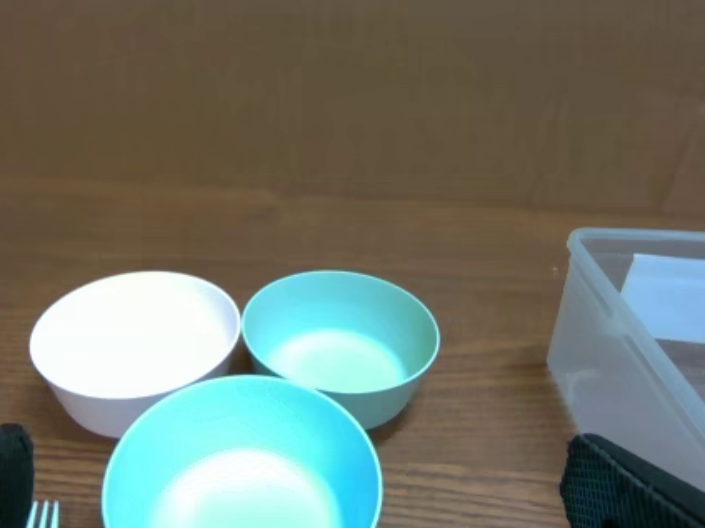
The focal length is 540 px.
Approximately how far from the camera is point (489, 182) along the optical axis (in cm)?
61.9

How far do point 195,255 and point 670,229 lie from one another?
50.6cm

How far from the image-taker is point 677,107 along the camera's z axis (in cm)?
58.2

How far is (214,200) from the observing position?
1.909 feet

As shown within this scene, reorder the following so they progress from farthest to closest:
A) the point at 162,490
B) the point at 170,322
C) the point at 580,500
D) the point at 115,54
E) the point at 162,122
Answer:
the point at 162,122 > the point at 115,54 > the point at 170,322 > the point at 162,490 > the point at 580,500

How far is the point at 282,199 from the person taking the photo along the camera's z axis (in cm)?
60.1

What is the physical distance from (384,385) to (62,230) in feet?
1.146

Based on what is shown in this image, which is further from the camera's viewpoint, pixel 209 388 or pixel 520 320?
pixel 520 320

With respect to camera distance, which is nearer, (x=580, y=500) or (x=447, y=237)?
(x=580, y=500)

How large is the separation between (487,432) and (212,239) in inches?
11.92

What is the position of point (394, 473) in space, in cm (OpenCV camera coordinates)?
(2.2, 11.5, 29.8)

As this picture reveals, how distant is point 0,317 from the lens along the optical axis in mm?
377

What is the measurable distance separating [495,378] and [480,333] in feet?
0.160

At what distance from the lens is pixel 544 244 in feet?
1.838

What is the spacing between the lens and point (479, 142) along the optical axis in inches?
23.43

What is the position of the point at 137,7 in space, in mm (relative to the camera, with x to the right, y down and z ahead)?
(-213, -255, 516)

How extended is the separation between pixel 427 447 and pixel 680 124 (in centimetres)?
47.6

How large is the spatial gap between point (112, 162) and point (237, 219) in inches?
7.03

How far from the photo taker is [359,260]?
1.629 ft

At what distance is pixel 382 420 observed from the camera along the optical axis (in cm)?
31.4

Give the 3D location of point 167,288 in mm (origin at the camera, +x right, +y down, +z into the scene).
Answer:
(-125, 17, 354)

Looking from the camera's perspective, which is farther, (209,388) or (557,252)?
(557,252)

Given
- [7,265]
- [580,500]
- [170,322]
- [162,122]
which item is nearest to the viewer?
[580,500]
